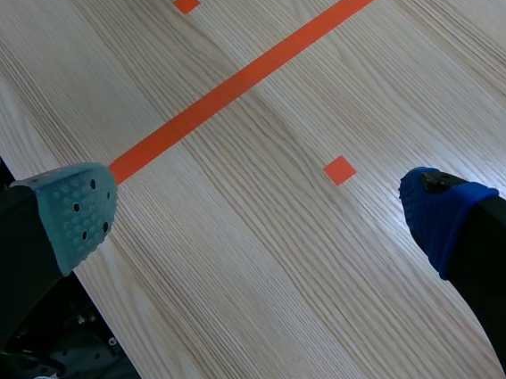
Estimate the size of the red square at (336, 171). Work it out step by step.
True span ~ 1.9 cm
Edge pixels: (329, 177), (348, 163)
Apparent span = sqrt((348 - 329)**2 + (177 - 163)**2) = 24 px
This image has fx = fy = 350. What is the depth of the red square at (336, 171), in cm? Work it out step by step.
Distance = focal length * true span / apparent span = 350 * 1.9 / 24 = 27.7 cm
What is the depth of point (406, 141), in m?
0.292
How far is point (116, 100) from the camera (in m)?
0.303
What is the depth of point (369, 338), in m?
0.250
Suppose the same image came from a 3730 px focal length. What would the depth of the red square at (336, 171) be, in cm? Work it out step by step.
Distance = focal length * true span / apparent span = 3730 * 1.9 / 24 = 295.3 cm
